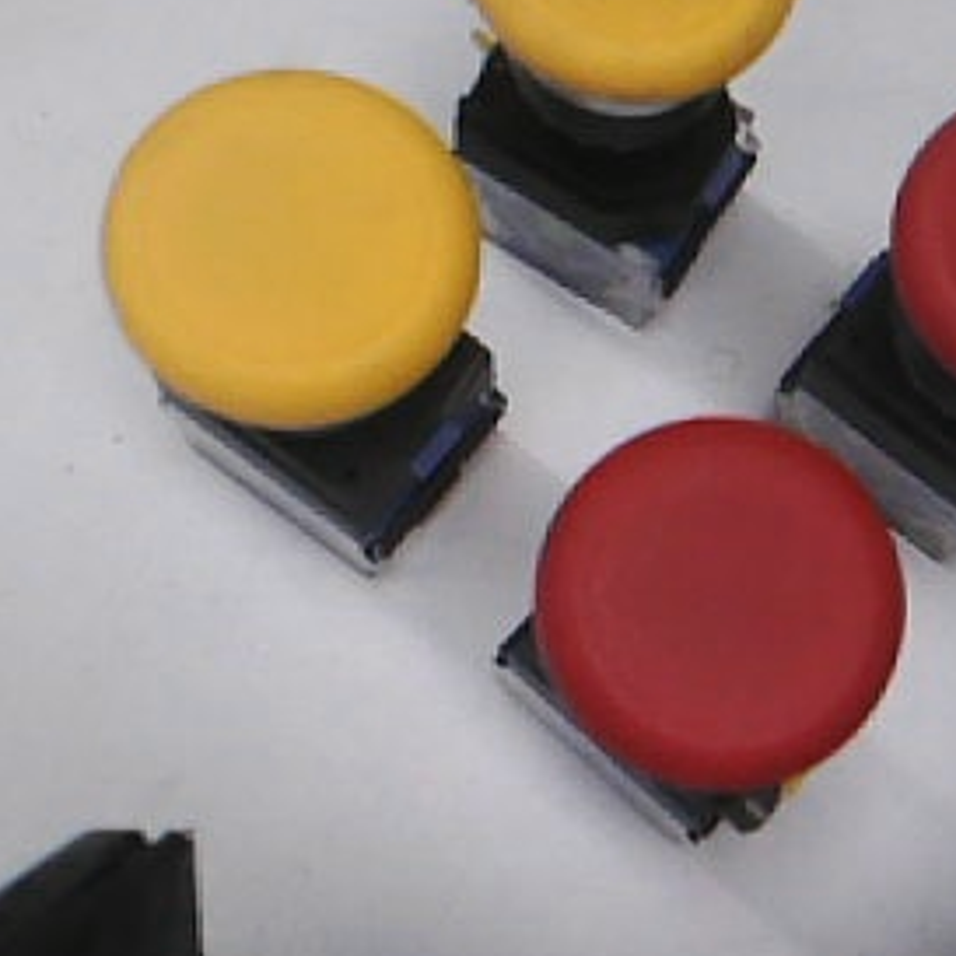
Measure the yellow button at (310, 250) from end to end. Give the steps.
Actual size ≈ 3.7 cm
Endpoints: (106, 250), (478, 250)
Apparent size = 478 - 106 = 372 px
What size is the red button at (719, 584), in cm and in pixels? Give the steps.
Actual size ≈ 3.8 cm
Endpoints: (719, 421), (719, 789)
Apparent size = 789 - 421 = 368 px
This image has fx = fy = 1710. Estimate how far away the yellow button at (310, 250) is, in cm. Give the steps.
Distance = focal length · actual size / apparent size = 1710 · 3.7 / 372 = 17.0 cm
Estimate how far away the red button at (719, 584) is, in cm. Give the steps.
Distance = focal length · actual size / apparent size = 1710 · 3.8 / 368 = 17.7 cm
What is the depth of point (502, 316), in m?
0.256
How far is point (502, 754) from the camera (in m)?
0.242
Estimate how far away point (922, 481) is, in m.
0.235
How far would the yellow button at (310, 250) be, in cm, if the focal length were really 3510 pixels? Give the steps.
Distance = focal length · actual size / apparent size = 3510 · 3.7 / 372 = 34.9 cm
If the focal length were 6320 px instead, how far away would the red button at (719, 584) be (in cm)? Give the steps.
Distance = focal length · actual size / apparent size = 6320 · 3.8 / 368 = 65.3 cm
